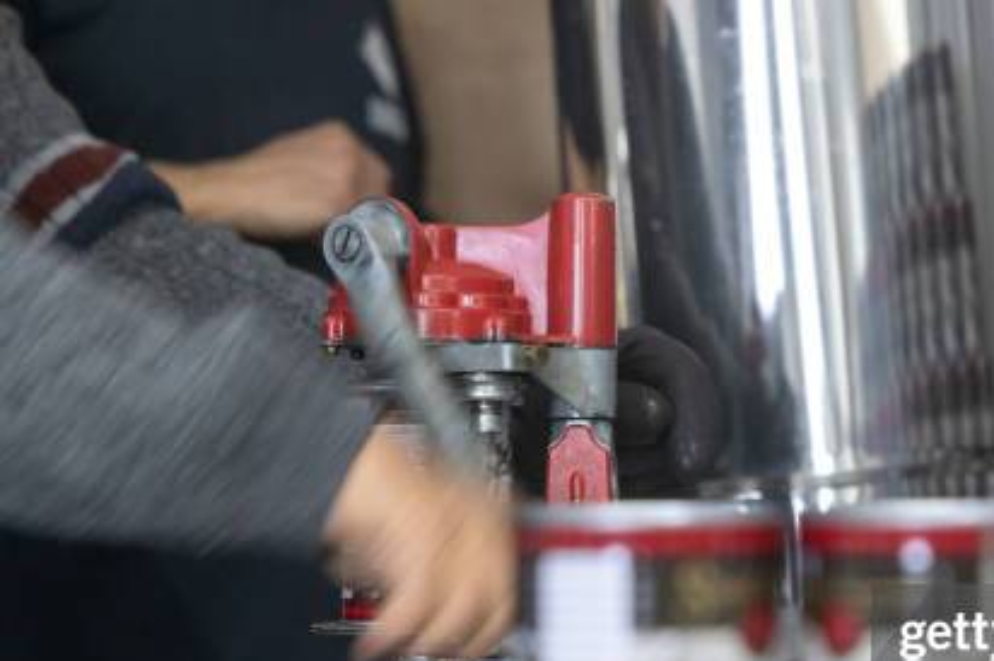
camera depth of the red can sealer machine - 1063 mm
Euclidean distance the metal lever arm near (392,324) to the red can sealer machine near (471,387) - 59 mm
the metal lever arm near (392,324) depth from viewpoint - 1014 mm
